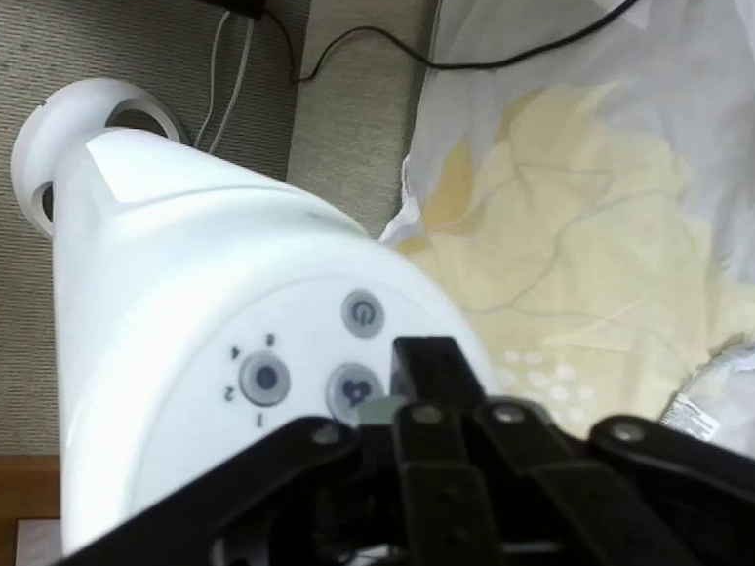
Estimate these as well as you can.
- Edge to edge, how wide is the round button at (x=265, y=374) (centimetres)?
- 1.2 cm
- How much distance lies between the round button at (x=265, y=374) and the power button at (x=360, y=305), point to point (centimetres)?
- 3.1 cm
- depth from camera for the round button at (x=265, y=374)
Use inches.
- 6.6 in
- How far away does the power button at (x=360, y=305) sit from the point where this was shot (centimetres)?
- 18.0 cm
